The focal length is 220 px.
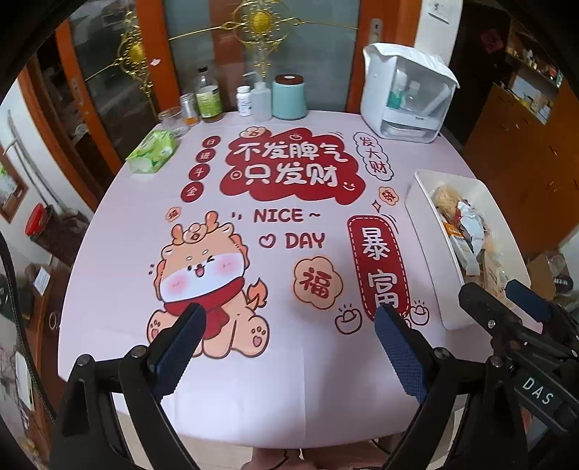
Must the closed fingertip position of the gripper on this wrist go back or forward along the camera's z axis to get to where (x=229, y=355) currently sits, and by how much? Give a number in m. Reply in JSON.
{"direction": "forward", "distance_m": 0.161}

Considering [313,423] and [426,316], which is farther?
[426,316]

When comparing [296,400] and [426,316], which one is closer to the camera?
[296,400]

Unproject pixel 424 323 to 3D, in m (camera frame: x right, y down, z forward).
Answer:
(0.235, 0.133, 0.312)

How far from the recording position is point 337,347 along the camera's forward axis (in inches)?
11.83

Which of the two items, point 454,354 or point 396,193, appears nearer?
point 454,354

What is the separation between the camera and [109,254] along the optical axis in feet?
1.222

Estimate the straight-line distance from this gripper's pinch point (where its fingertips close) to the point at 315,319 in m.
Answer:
0.212

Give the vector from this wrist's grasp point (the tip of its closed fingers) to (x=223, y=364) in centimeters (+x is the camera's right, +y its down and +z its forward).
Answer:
(-9.4, 14.1, 15.3)

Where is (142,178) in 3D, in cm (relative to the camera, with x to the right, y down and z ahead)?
(-39.7, -18.3, 49.3)

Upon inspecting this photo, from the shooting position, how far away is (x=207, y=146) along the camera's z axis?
21.64 inches

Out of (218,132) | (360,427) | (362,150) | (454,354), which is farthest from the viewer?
(218,132)

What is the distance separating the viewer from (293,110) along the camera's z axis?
0.593 metres

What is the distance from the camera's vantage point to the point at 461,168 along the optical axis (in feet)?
1.798

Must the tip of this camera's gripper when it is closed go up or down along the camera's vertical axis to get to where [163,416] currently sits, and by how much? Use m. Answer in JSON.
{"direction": "down", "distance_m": 0.017}

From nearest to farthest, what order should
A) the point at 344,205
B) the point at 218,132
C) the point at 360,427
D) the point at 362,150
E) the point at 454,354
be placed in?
1. the point at 360,427
2. the point at 454,354
3. the point at 344,205
4. the point at 362,150
5. the point at 218,132

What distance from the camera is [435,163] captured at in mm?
542

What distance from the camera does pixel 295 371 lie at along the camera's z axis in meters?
0.282

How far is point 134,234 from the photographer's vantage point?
39.9 cm

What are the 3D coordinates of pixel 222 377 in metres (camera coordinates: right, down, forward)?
(-0.095, 0.194, 0.273)

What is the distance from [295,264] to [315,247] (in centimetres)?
4.9

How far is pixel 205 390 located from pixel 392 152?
2.297 ft

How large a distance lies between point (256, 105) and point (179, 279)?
1.766 ft

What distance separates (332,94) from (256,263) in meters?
0.669

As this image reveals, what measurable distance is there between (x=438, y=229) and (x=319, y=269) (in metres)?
0.222

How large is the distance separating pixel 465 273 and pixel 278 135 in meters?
0.566

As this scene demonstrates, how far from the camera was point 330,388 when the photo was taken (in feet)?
0.879
